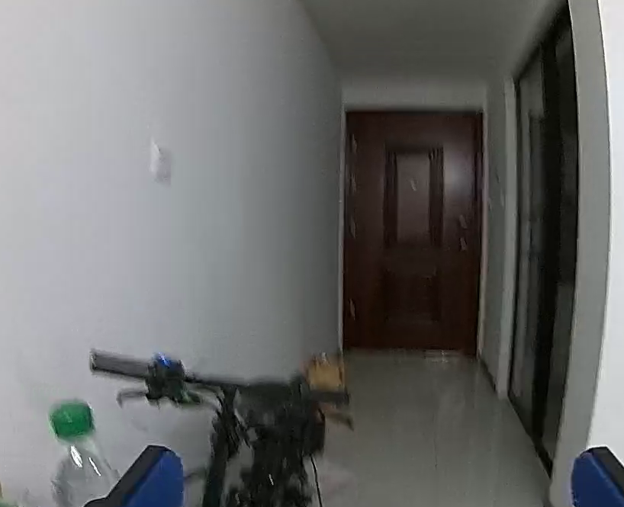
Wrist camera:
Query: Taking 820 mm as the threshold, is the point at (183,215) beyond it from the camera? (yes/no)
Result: yes
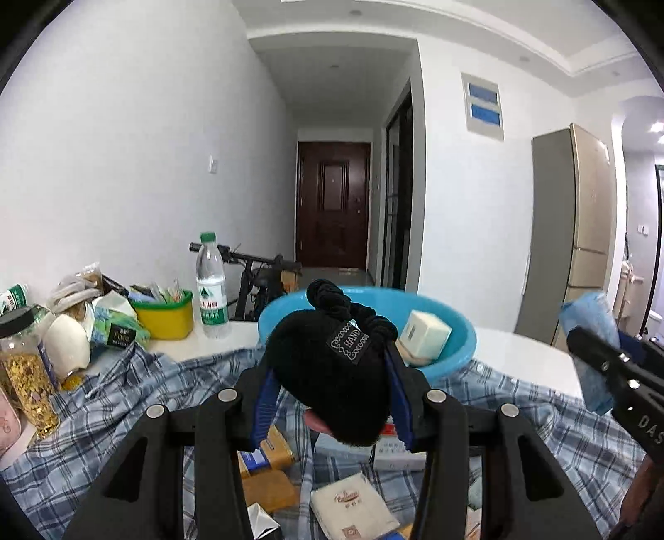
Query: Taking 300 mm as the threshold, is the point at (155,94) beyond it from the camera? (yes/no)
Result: yes
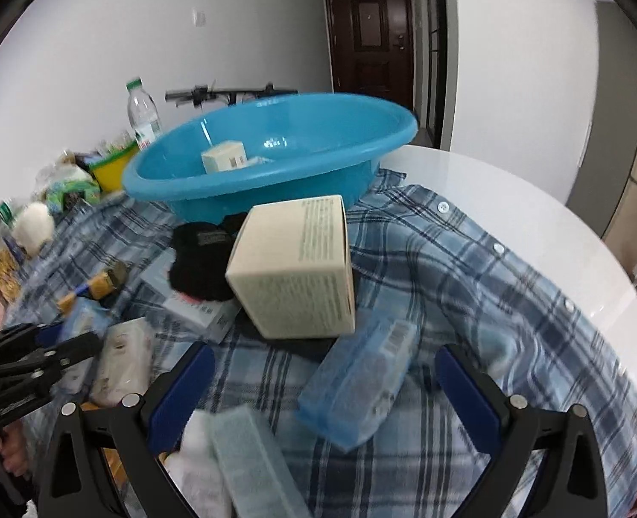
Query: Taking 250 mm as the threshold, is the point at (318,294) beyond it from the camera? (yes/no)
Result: no
